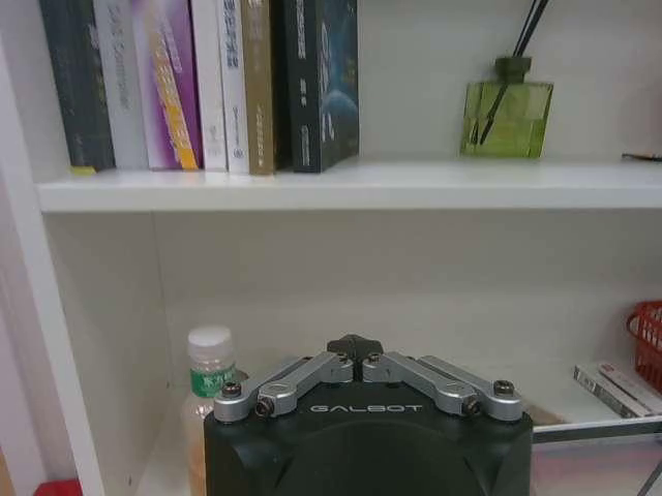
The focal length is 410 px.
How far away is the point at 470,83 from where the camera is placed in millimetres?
512

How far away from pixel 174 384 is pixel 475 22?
24.97 inches

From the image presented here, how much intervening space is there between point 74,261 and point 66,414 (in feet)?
0.412

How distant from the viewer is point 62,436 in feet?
2.034

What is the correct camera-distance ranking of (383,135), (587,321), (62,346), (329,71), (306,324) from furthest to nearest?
(587,321) > (306,324) > (383,135) > (329,71) > (62,346)

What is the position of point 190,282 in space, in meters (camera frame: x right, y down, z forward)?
(-0.196, 0.040, 0.557)

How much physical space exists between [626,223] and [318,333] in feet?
1.619

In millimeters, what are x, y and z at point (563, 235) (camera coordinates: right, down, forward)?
(342, -27, 603)

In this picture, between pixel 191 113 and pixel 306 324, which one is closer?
pixel 191 113

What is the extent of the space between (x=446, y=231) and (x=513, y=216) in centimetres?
10.0

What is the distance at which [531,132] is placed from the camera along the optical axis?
504mm

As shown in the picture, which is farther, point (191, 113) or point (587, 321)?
point (587, 321)

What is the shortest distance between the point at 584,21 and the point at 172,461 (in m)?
0.739

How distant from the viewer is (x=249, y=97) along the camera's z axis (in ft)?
1.004

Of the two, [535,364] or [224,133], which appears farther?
[535,364]

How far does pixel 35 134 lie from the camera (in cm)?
27.1

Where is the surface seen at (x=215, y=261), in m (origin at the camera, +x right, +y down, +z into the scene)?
(-0.160, 0.012, 0.552)

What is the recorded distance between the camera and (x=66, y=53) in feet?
0.966

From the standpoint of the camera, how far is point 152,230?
514 mm

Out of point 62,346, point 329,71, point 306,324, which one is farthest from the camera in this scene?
point 306,324

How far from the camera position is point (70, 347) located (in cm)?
30.9

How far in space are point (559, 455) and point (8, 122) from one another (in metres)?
0.408

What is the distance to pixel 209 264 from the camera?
0.552m
